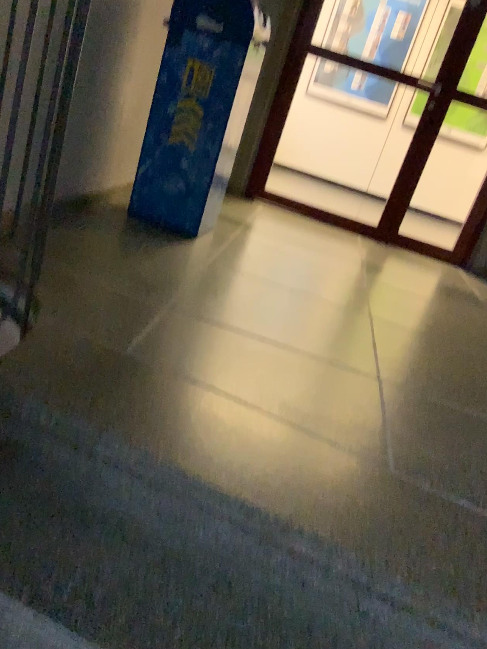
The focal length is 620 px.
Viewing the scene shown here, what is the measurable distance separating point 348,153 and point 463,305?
1.55 m

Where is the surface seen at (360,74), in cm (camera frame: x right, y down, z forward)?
(79, -169, 425)

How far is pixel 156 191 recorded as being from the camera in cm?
296

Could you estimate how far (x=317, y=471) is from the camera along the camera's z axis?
4.54 ft

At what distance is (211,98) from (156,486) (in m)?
2.01

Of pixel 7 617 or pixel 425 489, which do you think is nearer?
pixel 7 617

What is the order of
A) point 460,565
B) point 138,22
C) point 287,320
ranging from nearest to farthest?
point 460,565 → point 287,320 → point 138,22

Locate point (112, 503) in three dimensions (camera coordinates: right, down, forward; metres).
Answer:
(-0.28, 0.38, 1.31)

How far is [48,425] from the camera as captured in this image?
4.36 feet

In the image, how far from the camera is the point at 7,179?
1.71 meters

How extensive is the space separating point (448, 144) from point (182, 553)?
12.5 feet

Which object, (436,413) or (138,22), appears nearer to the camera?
(436,413)

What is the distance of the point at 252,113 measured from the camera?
171 inches

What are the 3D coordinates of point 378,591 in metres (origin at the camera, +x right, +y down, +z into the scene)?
(0.25, 0.50, 1.16)

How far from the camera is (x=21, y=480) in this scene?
1305 mm

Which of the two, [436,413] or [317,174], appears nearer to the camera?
[436,413]

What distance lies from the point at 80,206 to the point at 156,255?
0.56 m

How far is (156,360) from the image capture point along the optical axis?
5.43 feet

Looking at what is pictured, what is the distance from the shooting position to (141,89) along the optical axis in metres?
3.22

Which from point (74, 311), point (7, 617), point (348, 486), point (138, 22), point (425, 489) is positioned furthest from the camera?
point (138, 22)

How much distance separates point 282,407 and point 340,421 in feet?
0.54

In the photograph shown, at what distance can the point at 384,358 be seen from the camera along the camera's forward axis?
7.31 ft

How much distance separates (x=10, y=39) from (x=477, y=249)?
3.57 m
